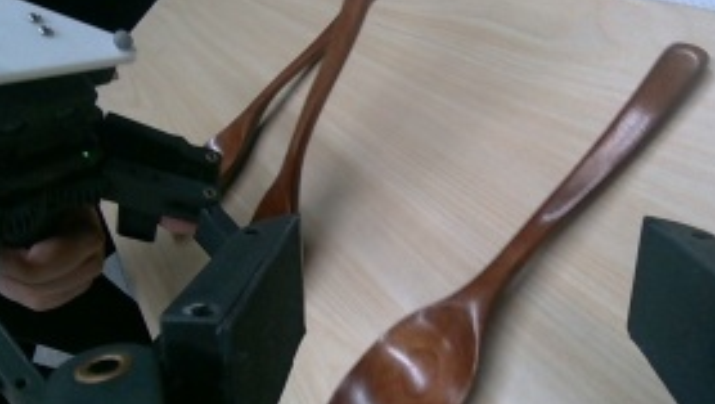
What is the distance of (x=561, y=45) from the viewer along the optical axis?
8.73 inches

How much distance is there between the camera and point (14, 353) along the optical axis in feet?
0.64

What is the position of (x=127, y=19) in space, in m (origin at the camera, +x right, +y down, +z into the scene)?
(-0.240, -0.192, 0.616)

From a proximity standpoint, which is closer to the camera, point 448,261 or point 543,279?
point 543,279

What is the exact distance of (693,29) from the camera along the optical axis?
18.8 cm

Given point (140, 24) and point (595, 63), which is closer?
point (595, 63)

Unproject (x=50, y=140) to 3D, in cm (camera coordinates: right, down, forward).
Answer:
(-12.1, -2.4, 23.4)

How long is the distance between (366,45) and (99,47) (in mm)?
142

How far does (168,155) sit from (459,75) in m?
0.14

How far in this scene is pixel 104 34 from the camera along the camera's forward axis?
217mm

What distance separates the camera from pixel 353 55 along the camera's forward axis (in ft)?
1.03

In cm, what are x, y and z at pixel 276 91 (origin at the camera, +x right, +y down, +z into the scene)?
(-4.5, -6.3, 32.8)

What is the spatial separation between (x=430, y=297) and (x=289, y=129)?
15.0 cm

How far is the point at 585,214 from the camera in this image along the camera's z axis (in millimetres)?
180

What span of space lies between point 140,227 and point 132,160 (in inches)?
1.20

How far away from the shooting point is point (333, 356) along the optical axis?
0.22 meters

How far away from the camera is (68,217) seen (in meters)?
0.27

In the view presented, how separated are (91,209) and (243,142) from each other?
84 mm

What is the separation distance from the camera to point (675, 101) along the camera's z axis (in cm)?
17.6

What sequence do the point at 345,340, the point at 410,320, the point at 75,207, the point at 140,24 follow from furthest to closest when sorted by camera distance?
the point at 140,24
the point at 75,207
the point at 345,340
the point at 410,320

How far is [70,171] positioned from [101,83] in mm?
38

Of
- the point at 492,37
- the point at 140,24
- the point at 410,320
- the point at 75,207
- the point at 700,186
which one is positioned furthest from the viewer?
the point at 140,24
